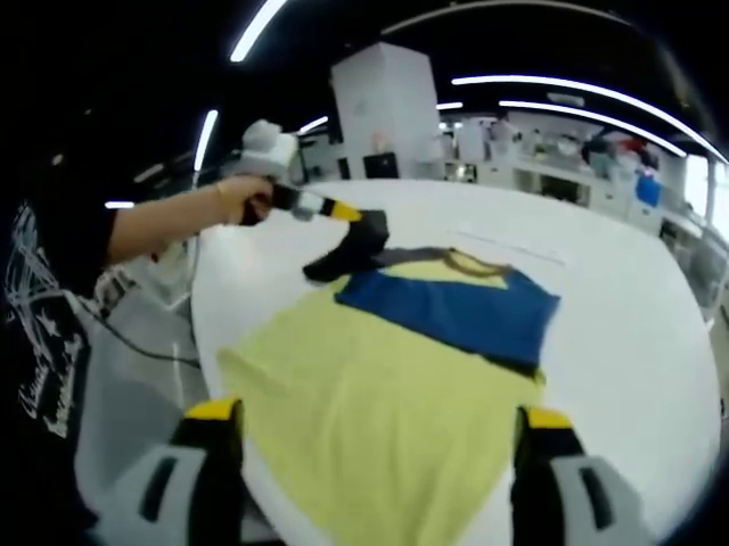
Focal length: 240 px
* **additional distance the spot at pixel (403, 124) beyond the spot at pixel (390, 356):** 1878 millimetres.
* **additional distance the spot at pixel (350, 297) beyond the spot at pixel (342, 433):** 175 millimetres.
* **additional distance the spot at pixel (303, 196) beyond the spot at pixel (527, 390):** 84 millimetres.
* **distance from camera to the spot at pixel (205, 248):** 838 millimetres.
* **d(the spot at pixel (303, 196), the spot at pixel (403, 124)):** 2570 millimetres.
